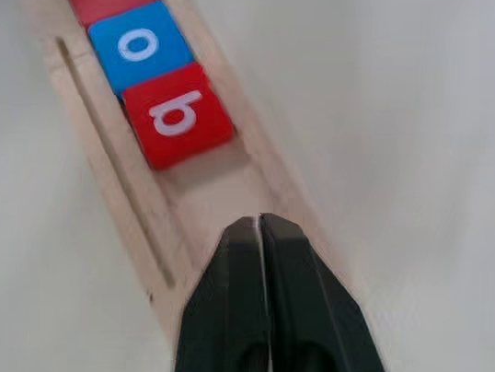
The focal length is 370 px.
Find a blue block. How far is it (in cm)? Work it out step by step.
Pixel: (140, 45)
Edge pixels: (101, 62), (177, 26)
Size in pixels = √((177 − 101)² + (62 − 26)²) = 84 px
True size ≈ 3.1 cm
Depth = focal length × true size ÷ size in pixels = 370 × 3.1 ÷ 84 = 13.7 cm
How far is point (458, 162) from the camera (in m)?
0.13
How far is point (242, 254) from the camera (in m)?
0.07
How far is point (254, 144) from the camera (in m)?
0.13
